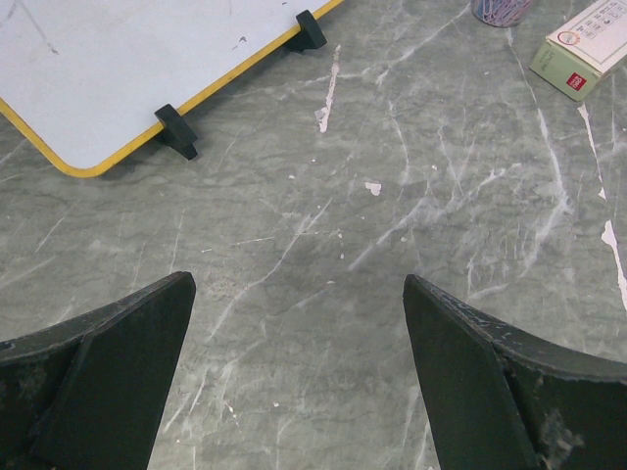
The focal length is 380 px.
which is nearer, pixel (448, 97) or pixel (96, 369)
pixel (96, 369)
Is pixel (538, 372) nearer to the camera than pixel (270, 411), or the other way round?
pixel (538, 372)
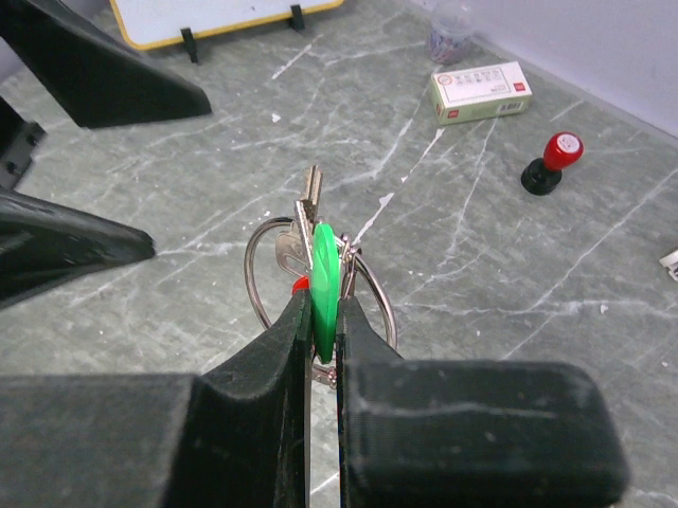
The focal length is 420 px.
which is nearer, pixel (120, 120) or pixel (78, 309)
pixel (120, 120)
Is pixel (25, 374) nearer to the camera than pixel (655, 150), or the other way round?
pixel (25, 374)
